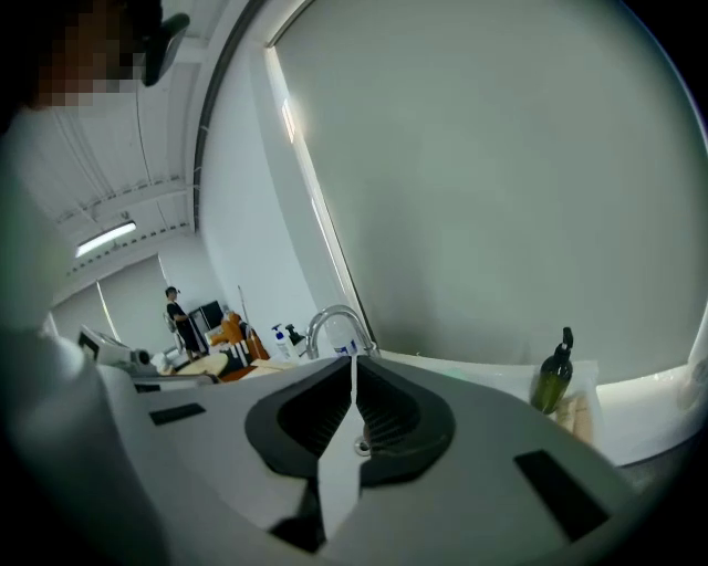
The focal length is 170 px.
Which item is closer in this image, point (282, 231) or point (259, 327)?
point (282, 231)

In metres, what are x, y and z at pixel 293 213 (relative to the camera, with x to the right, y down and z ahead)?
(-0.224, -0.246, 0.583)

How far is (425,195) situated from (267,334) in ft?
4.977

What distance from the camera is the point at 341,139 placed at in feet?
1.650

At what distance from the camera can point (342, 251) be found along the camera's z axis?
713 mm

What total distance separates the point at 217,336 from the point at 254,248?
251.9 centimetres

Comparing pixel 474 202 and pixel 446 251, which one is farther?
pixel 446 251

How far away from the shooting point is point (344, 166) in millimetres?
542

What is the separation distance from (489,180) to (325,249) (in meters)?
0.603

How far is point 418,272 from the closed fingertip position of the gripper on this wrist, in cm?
48.7

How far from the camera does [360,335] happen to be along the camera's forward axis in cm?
39.0

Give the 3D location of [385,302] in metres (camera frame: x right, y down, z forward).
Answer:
(0.131, 0.094, 0.672)

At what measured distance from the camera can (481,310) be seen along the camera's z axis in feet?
1.435

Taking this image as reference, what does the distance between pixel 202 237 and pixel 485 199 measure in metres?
4.256

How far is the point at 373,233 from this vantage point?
23.05 inches

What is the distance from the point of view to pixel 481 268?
40.2 cm

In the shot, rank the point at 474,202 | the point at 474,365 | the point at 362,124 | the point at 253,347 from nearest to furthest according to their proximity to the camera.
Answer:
the point at 474,365 → the point at 474,202 → the point at 362,124 → the point at 253,347

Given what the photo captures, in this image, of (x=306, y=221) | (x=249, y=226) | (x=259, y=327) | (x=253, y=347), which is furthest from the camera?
(x=253, y=347)

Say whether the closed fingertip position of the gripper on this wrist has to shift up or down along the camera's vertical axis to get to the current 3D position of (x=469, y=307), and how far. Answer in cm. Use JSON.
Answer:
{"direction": "down", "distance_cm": 3.7}

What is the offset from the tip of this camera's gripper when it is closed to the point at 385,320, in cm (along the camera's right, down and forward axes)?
(14.7, 12.4, 60.1)

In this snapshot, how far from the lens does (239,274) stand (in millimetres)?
1264

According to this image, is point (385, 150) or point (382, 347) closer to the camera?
point (385, 150)

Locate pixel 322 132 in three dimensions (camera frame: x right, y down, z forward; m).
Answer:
(-0.123, -0.587, 0.531)

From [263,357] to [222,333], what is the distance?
1275mm

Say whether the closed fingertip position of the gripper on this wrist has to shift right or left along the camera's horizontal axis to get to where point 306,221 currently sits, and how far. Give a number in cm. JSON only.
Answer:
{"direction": "left", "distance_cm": 17.7}

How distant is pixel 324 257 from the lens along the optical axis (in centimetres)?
67.9

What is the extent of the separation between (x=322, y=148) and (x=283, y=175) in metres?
0.190
